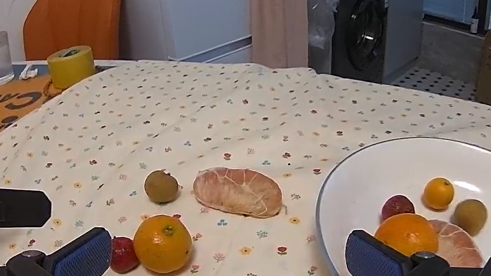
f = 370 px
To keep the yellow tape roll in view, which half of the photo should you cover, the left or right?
right
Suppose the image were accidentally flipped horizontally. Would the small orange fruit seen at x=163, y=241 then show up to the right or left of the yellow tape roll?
left
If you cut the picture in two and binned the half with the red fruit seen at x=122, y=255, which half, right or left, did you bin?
left
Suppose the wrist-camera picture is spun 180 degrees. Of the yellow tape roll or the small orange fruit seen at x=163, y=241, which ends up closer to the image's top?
the small orange fruit
